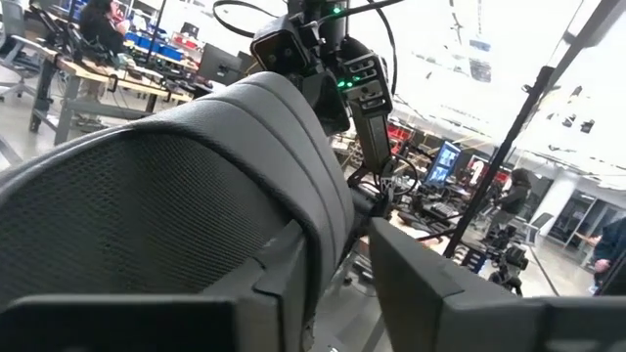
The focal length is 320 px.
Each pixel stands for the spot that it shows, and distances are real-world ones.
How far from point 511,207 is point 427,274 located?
3820mm

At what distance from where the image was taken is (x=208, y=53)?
392.4 centimetres

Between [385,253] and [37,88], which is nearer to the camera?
[385,253]

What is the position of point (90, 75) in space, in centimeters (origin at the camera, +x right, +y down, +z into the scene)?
(-202.1, -92.4, 281.6)

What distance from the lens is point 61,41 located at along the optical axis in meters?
3.050

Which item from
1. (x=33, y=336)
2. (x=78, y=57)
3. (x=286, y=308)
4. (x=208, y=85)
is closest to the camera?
(x=33, y=336)

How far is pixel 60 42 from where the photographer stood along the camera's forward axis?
305.1 centimetres

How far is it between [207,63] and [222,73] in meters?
0.223

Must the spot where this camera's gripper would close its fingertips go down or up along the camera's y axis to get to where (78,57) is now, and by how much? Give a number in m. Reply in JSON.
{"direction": "up", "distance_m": 1.196}

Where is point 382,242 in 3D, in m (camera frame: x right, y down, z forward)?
(0.019, 0.018, 0.087)

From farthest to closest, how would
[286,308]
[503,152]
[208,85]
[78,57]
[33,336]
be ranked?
[208,85]
[78,57]
[503,152]
[286,308]
[33,336]

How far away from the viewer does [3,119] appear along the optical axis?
3105mm

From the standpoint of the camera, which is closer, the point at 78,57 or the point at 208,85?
the point at 78,57

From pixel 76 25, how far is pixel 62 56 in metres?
0.334

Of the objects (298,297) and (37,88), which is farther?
(37,88)

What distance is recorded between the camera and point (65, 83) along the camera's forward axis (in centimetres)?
307.0

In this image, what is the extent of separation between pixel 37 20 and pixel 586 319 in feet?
15.345

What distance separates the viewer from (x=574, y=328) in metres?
0.036

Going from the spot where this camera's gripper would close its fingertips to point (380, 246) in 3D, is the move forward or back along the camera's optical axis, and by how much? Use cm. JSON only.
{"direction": "back", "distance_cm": 2.2}

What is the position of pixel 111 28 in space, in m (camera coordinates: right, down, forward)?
(-1.999, -1.474, 3.080)

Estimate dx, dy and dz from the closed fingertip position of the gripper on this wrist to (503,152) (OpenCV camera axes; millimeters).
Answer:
(833, -137, 1296)

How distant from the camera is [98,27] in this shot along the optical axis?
9.958ft

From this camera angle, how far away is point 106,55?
313.2cm

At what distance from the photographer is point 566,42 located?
69.85 inches

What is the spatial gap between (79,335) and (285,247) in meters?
0.048

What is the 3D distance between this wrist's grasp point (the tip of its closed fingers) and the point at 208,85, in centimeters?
432.7

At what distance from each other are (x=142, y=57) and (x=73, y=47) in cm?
69.6
